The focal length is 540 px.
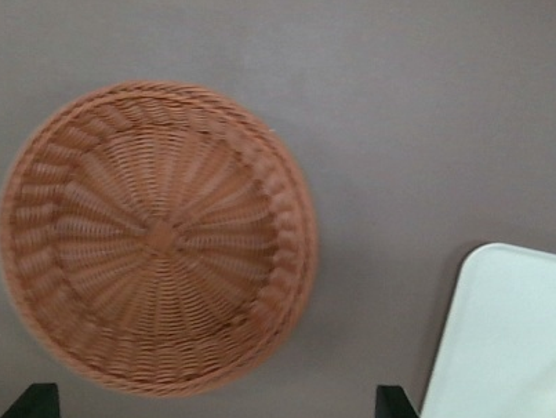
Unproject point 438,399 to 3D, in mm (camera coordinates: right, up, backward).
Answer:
(168, -200, -562)

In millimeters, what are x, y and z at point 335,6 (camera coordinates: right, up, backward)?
(54, 192, -510)

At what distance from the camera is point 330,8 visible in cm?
51.0

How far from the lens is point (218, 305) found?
1.741 feet

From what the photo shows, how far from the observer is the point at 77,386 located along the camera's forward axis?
55.4cm

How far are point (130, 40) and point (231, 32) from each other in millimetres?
97

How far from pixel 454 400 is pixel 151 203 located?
14.76 inches

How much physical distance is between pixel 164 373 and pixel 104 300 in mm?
96

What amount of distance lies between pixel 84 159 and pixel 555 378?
0.529m

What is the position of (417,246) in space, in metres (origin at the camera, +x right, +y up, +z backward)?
(0.140, -0.038, -0.541)

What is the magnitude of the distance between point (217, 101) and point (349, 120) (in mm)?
136

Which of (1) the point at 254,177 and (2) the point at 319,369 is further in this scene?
(2) the point at 319,369

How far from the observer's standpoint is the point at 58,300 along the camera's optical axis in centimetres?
51.7

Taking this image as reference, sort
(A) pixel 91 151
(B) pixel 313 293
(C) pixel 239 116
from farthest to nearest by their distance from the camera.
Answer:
(B) pixel 313 293, (A) pixel 91 151, (C) pixel 239 116

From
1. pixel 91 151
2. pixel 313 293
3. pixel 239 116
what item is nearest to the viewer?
pixel 239 116

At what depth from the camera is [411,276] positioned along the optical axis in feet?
1.789

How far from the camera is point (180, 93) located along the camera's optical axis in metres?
0.463

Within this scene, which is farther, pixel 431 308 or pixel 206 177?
pixel 431 308

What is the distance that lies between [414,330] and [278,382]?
152 mm

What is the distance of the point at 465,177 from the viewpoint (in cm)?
53.4

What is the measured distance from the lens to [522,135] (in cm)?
52.9

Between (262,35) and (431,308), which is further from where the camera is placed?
(431,308)

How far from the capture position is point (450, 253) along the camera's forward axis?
54.3 cm
